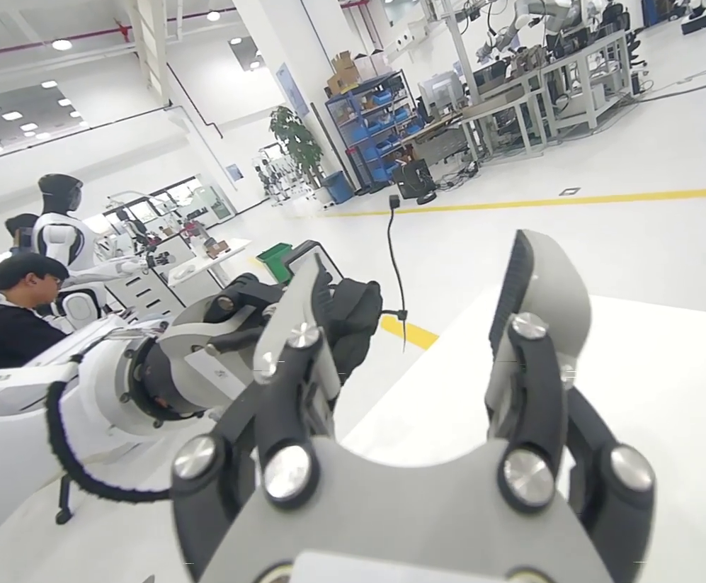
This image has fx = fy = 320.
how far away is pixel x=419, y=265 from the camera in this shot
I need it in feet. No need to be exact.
roughly 7 ft
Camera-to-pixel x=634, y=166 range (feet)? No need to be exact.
roughly 6 ft
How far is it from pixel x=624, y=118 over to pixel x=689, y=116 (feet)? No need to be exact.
roughly 2 ft
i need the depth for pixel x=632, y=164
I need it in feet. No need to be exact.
roughly 6 ft
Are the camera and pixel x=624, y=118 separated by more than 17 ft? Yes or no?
no
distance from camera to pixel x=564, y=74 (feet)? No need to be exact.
roughly 9 ft
